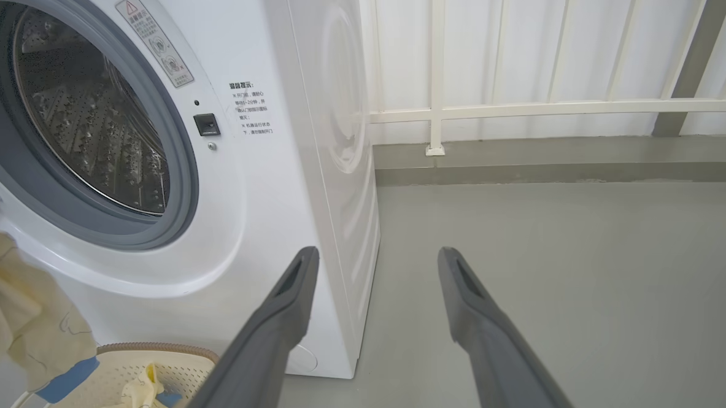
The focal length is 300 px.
The white railing at column 528, row 107 and the basket at column 159, row 350 are 1.106 meters apart.
Seen from the camera, the basket at column 159, row 350 lies at a depth of 0.452 meters.
The white railing at column 528, row 107 has a depth from the camera of 0.942 meters.
The picture puts the spot at column 601, row 128 at a depth of 1.011 meters.
